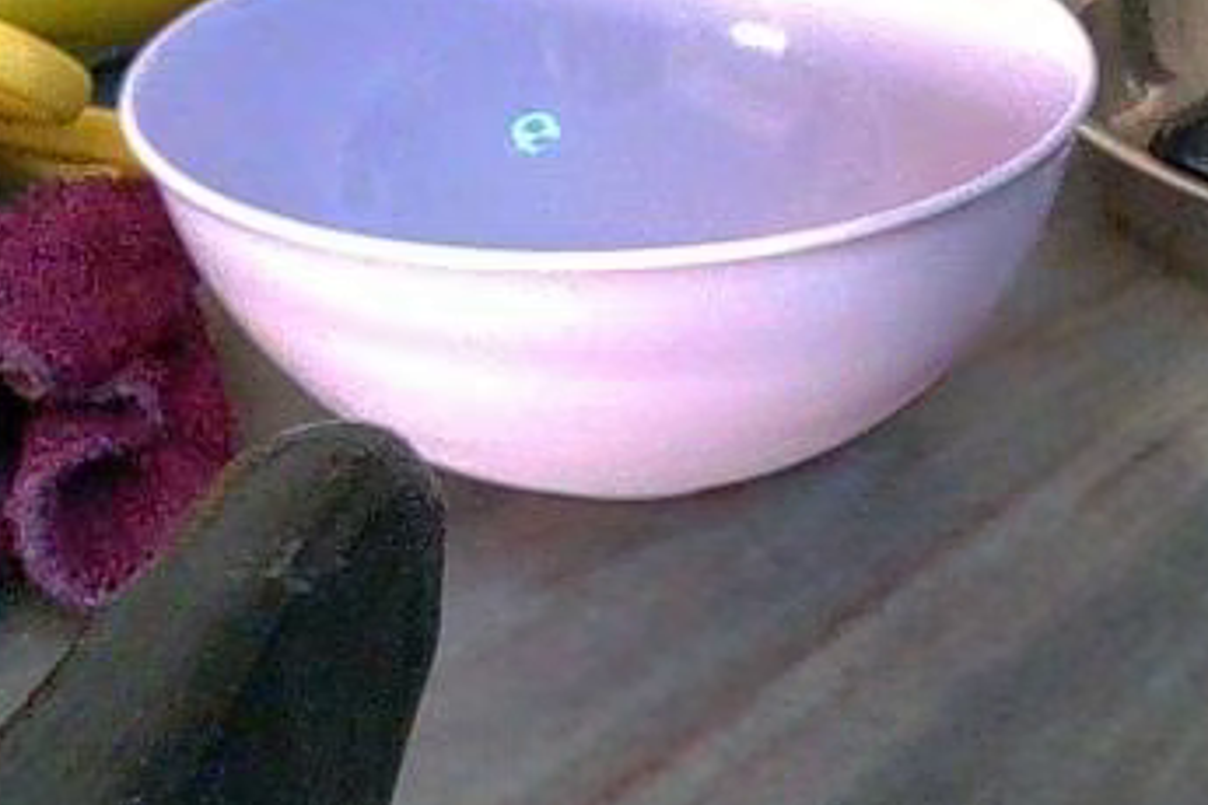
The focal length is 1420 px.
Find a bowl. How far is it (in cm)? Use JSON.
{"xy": [611, 201], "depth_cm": 25.2}
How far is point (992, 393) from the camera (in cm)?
24.4
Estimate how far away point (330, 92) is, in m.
0.236
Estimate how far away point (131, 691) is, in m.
0.065
